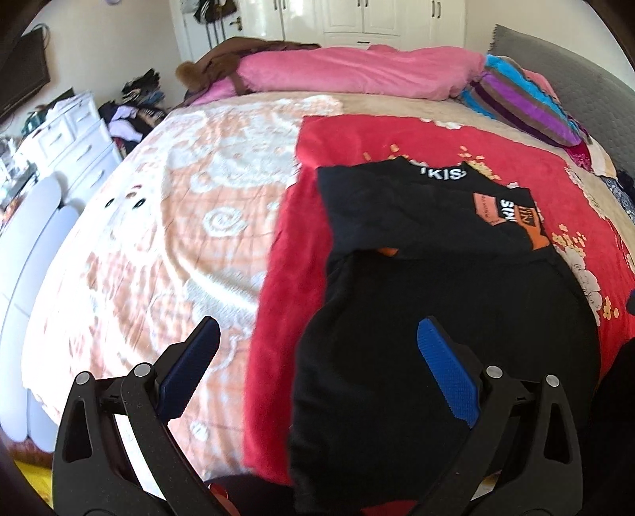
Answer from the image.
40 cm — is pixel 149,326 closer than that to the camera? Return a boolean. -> True
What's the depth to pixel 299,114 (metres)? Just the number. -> 0.587
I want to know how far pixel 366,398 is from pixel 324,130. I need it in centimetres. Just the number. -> 45.1
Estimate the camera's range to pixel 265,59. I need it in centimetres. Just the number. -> 72.2
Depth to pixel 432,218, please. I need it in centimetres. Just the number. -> 27.8
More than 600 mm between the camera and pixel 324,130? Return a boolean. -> False
